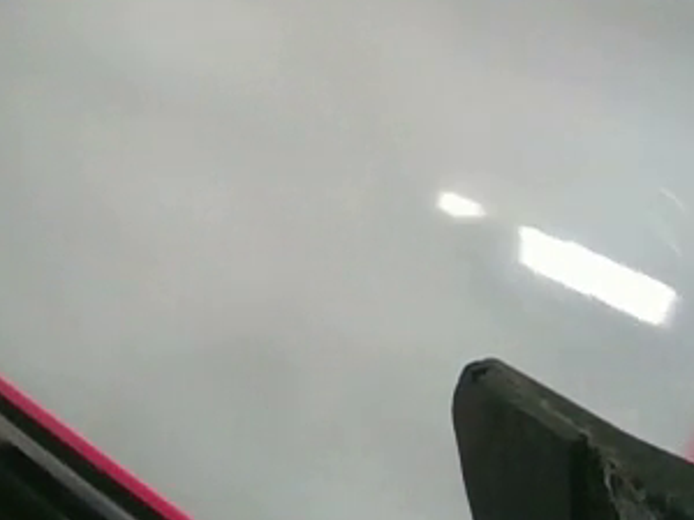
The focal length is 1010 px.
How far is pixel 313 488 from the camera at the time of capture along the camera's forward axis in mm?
295

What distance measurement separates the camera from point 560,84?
0.744ft

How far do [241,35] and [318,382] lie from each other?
9.7cm

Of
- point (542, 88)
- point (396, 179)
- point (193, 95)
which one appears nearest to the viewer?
point (542, 88)

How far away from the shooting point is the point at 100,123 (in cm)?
30.1

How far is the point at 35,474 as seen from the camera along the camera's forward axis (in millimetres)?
366

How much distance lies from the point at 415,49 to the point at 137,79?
0.09 metres

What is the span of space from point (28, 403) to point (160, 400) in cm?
6.7

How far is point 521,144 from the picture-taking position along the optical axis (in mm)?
235

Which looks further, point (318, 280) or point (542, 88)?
point (318, 280)

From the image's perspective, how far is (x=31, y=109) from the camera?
0.32 metres

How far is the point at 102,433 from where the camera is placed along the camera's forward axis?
0.34 meters

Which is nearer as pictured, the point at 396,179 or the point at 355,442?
the point at 396,179

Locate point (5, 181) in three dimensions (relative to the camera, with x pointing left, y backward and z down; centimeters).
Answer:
(11.7, -33.2, -2.7)

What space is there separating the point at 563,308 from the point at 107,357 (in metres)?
0.16

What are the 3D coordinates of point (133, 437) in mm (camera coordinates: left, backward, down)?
(73, -331, 60)

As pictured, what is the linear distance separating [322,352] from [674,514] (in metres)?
0.19

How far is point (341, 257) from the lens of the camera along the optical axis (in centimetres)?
26.8

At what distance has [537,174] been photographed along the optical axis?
0.23 meters

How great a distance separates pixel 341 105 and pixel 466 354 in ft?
0.23

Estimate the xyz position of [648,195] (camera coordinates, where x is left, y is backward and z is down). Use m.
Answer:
(-0.062, -0.223, -0.014)

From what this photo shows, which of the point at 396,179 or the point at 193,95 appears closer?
the point at 396,179

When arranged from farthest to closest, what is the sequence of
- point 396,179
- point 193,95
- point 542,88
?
1. point 193,95
2. point 396,179
3. point 542,88
